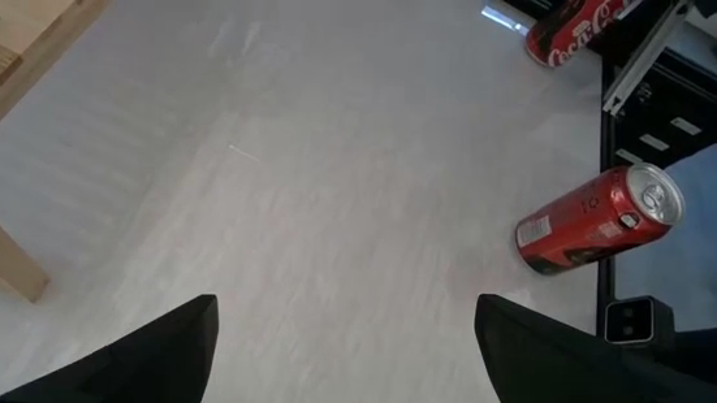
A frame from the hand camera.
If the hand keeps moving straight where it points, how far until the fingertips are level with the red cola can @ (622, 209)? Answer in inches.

8.4 in.

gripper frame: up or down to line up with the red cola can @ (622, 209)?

Down.

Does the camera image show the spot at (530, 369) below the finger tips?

Yes.

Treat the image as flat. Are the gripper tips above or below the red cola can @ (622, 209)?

Below.

